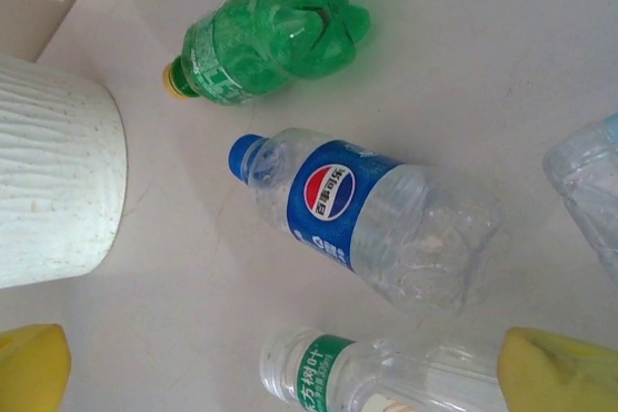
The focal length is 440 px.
If a crop box centered on the Pepsi bottle at (369, 214) were slid until it was centered on the green bottle at (269, 36), would it slide right or left? Return JSON.
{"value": "left"}
To line the green-banded bottle at (369, 392) up vertically with the green bottle at (269, 36) in the picture, must the green-banded bottle at (369, 392) slide to the right? Return JSON.
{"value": "no"}
In a NumPy image array indexed as img[row, col] with row 0 at the top, is the row index of the green bottle at (269, 36) smaller than that of the green-banded bottle at (369, 392)? Return JSON.
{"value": "yes"}
